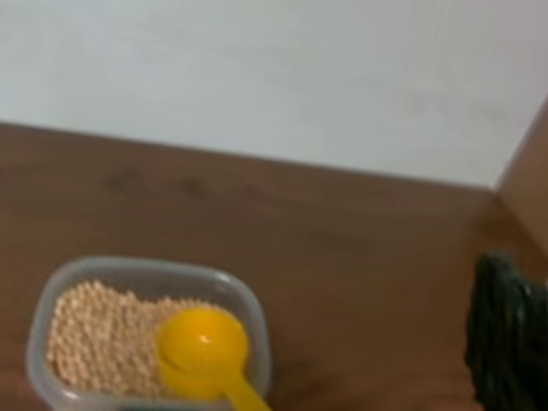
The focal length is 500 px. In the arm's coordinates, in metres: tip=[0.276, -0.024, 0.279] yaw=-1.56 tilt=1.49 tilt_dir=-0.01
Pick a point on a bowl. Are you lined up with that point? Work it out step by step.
Bowl: at (157, 279)
Spot straight below the gripper: below the picture
Gap right in the picture ≈ -0.002 m
Gap up in the picture ≈ 0.223 m
Picture right, in the arm's axes = (cos(yaw), sin(yaw)) = (cos(-1.56), sin(-1.56)) = (0.011, -1.000)
Picture up, in the arm's axes = (-sin(yaw), cos(yaw)) = (1.000, 0.011)
Move = gap right × picture right + gap up × picture up = -0.002 × (0.011, -1.000) + 0.223 × (1.000, 0.011) = (0.223, 0.004) m
New position = tip + move = (0.276, -0.024) + (0.223, 0.004) = (0.499, -0.020) m
Length of the move = √(0.223² + 0.004²) = 0.223 m
Lined up (within 0.02 m)? 0.223 ≥ 0.02, so no
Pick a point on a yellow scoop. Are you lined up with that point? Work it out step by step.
Yellow scoop: at (202, 344)
Spot straight below the gripper: below the picture
Gap right in the picture ≈ 0.037 m
Gap up in the picture ≈ 0.176 m
Picture right, in the arm's axes = (cos(yaw), sin(yaw)) = (cos(-1.56), sin(-1.56)) = (0.011, -1.000)
Picture up, in the arm's axes = (-sin(yaw), cos(yaw)) = (1.000, 0.011)
Move = gap right × picture right + gap up × picture up = 0.037 × (0.011, -1.000) + 0.176 × (1.000, 0.011) = (0.176, -0.035) m
New position = tip + move = (0.276, -0.024) + (0.176, -0.035) = (0.452, -0.059) m
Length of the move = √(0.176² + (-0.035)²) = 0.179 m
Lined up (within 0.02 m)? 0.179 ≥ 0.02, so no
